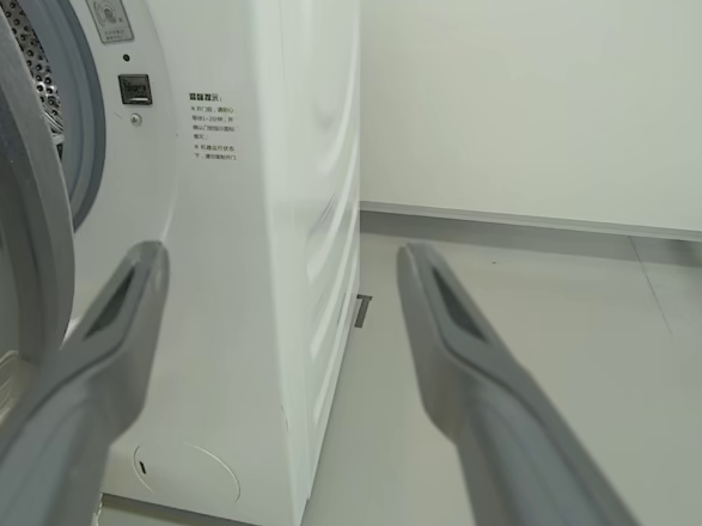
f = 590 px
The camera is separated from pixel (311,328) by 21.6 in.
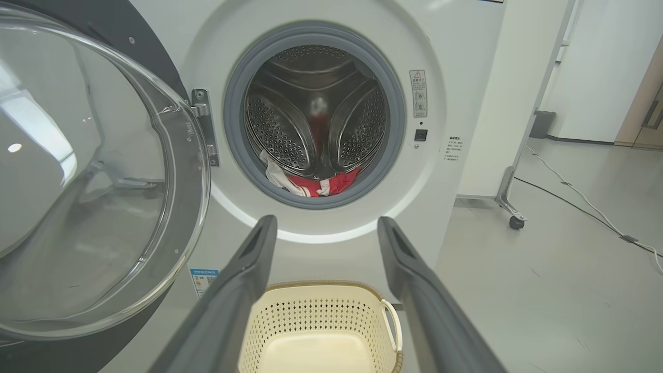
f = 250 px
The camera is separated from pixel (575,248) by 38.9 in.
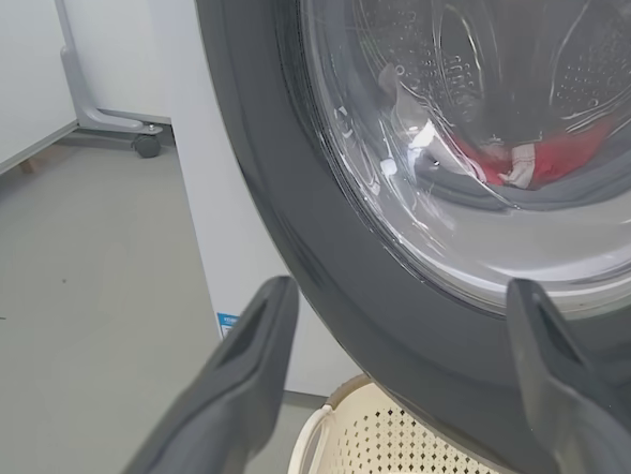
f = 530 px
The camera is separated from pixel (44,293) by 36.1 in.
